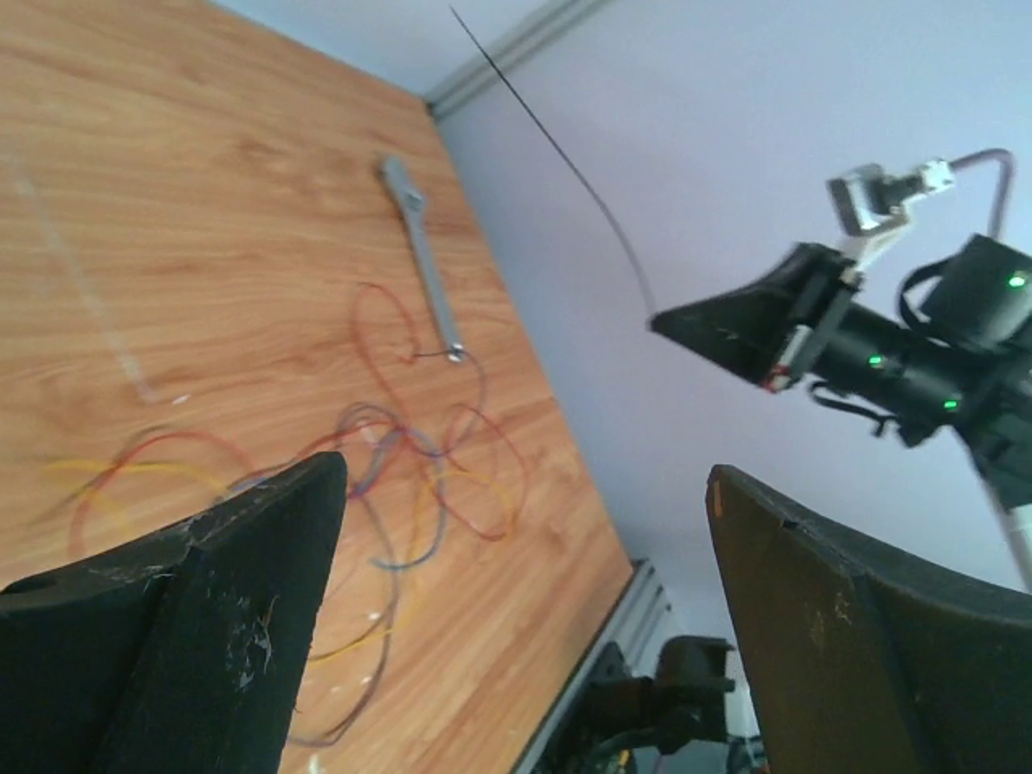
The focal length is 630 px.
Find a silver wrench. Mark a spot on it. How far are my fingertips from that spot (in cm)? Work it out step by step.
Where the fingertips would meet: at (522, 471), depth ≈ 14.9 cm
Silver wrench: at (410, 200), depth ≈ 70.4 cm
Ahead = object depth - fingertip depth = 70.4 - 14.9 = 55.5 cm
Right of the fingertips ≈ -12.9 cm
Down from the fingertips ≈ -23.3 cm
Distance = √(ahead² + right² + down²) = √(55.5² + (-12.9)² + (-23.3)²) = 61.6 cm
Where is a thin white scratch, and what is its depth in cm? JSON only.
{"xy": [23, 184], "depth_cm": 35.4}
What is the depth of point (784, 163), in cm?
76.6
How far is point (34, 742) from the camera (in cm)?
6.2
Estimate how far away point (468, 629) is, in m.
0.528
